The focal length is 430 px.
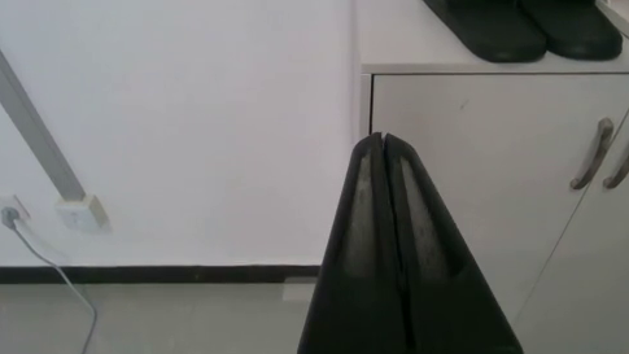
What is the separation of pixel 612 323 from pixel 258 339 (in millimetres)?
753

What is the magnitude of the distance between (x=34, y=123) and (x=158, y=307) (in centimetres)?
53.7

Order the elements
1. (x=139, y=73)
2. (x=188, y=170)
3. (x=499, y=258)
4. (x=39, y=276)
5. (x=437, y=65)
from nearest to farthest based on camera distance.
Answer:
(x=437, y=65) < (x=499, y=258) < (x=139, y=73) < (x=188, y=170) < (x=39, y=276)

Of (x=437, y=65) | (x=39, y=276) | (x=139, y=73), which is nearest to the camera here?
(x=437, y=65)

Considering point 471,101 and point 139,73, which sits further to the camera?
point 139,73

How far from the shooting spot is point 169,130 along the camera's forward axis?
2.697ft

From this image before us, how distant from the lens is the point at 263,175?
890 millimetres

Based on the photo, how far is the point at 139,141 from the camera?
33.26 inches

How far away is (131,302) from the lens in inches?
44.26

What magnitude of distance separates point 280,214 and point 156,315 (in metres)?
0.433

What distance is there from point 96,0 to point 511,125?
62.8cm

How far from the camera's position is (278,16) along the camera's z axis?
0.668 metres

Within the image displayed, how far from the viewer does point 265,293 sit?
1120 millimetres

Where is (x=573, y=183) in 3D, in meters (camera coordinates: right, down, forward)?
(0.300, 0.008, 0.468)

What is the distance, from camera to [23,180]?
3.044 ft

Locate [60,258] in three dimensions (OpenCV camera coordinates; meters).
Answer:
(-0.636, 0.204, 1.108)

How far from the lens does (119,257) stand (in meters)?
1.098

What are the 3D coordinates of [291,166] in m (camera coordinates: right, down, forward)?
(-0.049, -0.021, 0.869)

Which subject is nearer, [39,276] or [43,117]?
[43,117]

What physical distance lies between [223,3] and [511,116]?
0.467 m

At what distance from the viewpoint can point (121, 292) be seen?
1144 millimetres

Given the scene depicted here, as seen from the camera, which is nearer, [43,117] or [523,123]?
[523,123]

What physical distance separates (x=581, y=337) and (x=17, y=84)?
3.619 feet
